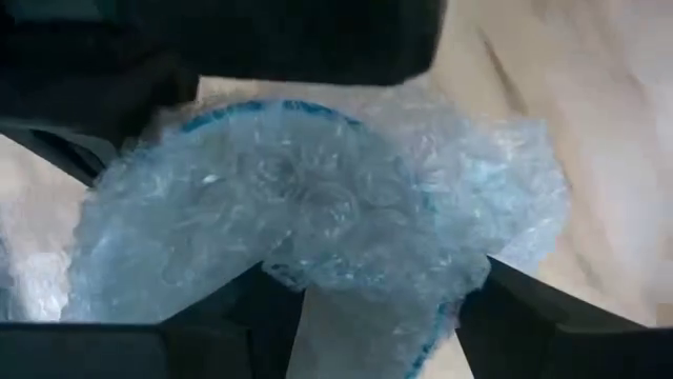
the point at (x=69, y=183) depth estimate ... 0.19 m.
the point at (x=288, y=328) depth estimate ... 0.08 m.
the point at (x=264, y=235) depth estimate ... 0.08 m.
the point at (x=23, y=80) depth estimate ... 0.06 m.
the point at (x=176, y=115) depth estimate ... 0.08 m.
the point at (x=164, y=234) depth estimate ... 0.08 m.
